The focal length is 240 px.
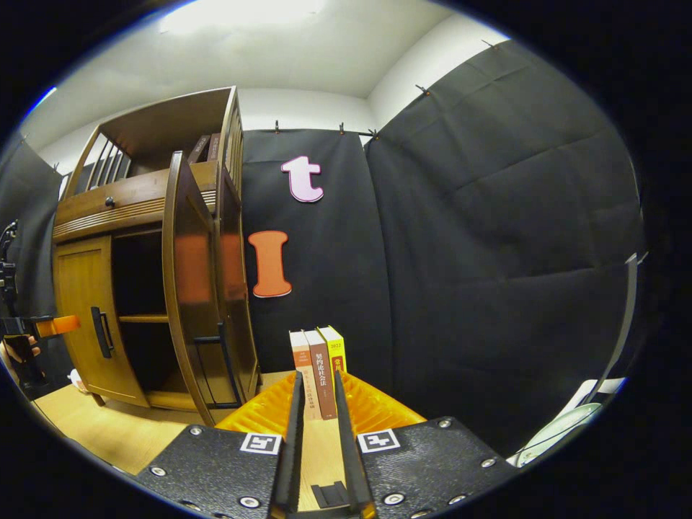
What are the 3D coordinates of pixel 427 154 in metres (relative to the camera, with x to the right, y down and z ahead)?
(0.388, -0.540, 0.917)

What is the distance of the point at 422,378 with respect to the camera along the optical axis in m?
0.925

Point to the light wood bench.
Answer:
[103, 429]

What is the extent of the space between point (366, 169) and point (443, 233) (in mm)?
650

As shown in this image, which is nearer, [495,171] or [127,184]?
[127,184]

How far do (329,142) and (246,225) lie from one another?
2.535ft

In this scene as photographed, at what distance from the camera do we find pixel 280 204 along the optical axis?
106.3 centimetres

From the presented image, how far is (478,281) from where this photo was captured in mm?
734

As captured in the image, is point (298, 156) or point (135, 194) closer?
point (135, 194)

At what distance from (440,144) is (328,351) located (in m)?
0.989

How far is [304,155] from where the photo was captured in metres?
1.161

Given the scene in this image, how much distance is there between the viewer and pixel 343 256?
111.5 cm

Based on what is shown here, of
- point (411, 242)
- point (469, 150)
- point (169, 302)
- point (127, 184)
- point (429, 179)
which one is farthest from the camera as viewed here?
point (411, 242)

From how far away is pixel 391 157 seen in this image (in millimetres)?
1175

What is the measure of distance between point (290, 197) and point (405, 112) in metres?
0.843

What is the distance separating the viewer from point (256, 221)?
100.8 centimetres

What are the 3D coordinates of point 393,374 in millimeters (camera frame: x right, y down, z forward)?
(279, 694, 1086)

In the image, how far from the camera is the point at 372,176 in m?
1.291
